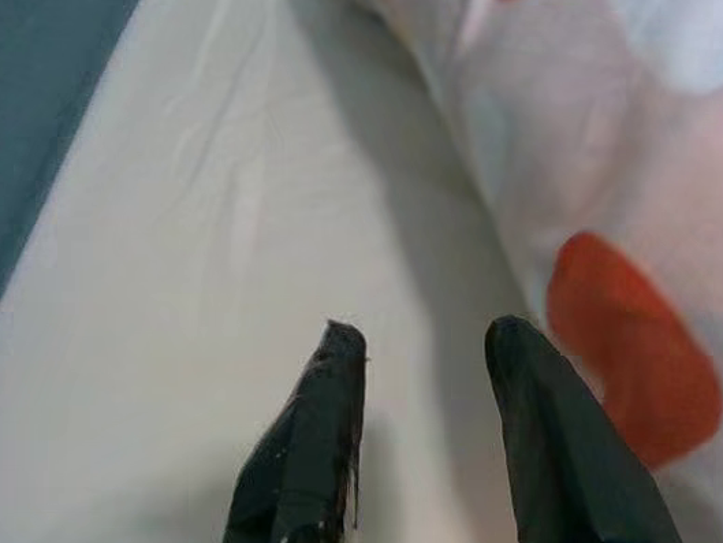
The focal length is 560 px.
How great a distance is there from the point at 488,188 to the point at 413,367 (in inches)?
4.13

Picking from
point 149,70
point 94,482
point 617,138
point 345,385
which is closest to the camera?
point 345,385

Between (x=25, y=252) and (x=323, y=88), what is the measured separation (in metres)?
0.235

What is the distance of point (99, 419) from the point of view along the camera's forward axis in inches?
11.30

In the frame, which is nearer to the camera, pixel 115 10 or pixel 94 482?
pixel 94 482

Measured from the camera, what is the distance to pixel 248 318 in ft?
0.973

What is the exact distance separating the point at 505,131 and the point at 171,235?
0.244 meters

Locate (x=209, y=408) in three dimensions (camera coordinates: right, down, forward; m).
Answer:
(-0.075, 0.067, 0.271)

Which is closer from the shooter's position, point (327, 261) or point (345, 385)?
point (345, 385)

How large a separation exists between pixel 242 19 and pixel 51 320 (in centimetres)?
29.1

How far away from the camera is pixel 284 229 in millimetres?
327

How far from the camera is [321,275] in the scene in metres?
0.300

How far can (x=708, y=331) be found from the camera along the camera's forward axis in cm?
10.1

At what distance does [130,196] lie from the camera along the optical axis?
1.241ft

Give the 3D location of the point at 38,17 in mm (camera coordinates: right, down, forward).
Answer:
(-236, -186, 411)

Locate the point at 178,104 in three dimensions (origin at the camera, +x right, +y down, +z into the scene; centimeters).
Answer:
(-13.9, -12.6, 42.5)

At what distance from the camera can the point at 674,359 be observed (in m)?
0.099

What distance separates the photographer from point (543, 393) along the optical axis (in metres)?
0.078

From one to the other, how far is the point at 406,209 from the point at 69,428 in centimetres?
21.5

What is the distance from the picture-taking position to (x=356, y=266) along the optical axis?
0.298 m

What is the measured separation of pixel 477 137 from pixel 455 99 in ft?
0.071

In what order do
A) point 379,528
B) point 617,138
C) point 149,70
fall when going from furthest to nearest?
point 149,70 > point 379,528 > point 617,138
